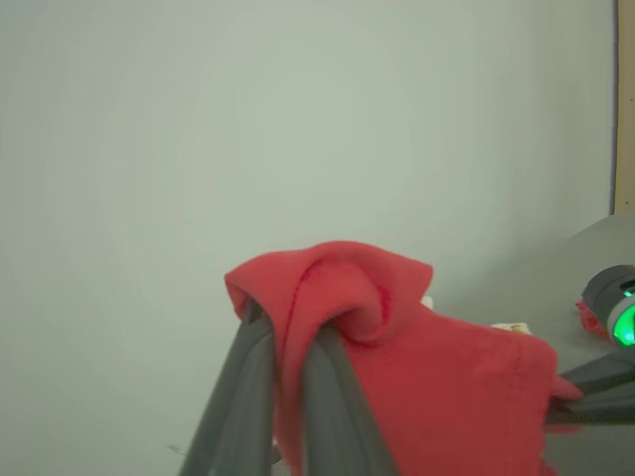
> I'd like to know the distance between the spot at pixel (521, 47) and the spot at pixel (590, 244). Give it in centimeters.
About 59.4 cm
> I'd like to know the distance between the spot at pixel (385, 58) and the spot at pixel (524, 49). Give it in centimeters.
About 58.8 cm
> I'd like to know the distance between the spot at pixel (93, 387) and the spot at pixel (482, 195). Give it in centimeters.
About 107.8 cm
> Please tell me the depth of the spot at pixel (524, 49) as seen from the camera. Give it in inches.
About 38.1 in
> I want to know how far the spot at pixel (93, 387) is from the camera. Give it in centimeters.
About 54.3 cm
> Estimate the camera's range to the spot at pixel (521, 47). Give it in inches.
About 37.7 in
